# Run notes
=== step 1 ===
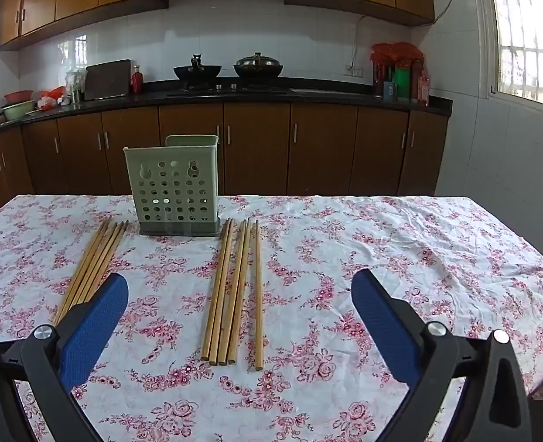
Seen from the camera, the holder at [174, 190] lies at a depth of 14.2 inches.
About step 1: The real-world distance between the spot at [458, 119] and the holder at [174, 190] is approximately 73.5 inches.
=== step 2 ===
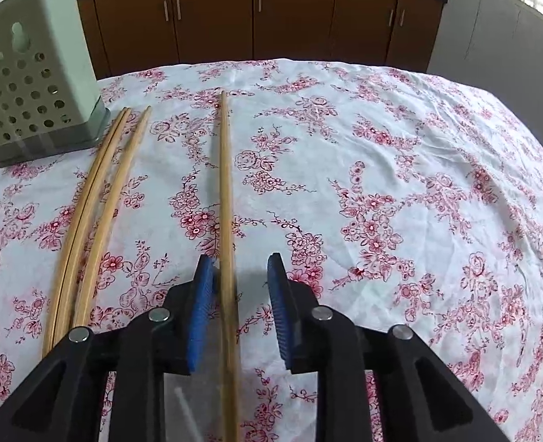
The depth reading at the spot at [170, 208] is 5.9 inches.
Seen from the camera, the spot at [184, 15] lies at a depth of 35.9 inches.
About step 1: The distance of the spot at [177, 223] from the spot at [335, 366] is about 11.6 inches.
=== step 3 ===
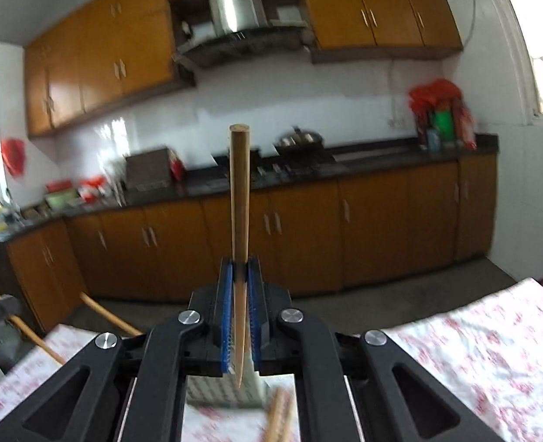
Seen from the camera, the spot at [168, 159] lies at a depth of 74.7 inches.
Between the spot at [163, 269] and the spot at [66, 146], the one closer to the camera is the spot at [163, 269].
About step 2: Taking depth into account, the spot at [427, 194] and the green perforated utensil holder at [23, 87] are 12.2 inches apart.
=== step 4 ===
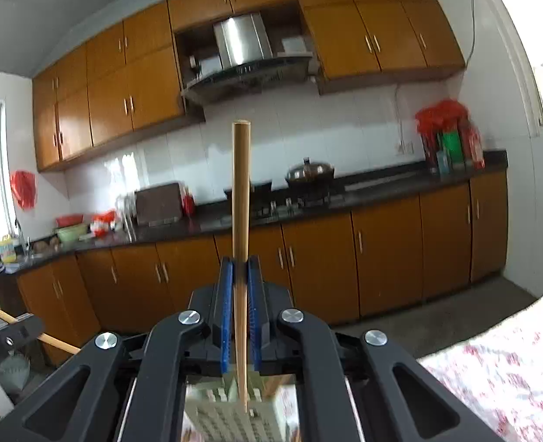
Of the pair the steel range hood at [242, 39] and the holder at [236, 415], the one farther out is the steel range hood.
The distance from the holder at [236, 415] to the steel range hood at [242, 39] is 72.0 inches.
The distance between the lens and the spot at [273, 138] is 73.9 inches.
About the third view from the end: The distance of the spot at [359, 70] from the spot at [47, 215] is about 14.4 inches.
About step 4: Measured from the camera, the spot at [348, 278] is 56.6 inches away.
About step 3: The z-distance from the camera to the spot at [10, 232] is 44.1 inches.
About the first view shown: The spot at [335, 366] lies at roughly 8.8 inches from the camera.
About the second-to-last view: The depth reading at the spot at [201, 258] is 61.1 inches.
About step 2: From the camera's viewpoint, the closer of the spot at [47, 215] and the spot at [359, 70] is the spot at [47, 215].
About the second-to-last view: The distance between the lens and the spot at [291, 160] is 64.0 inches.
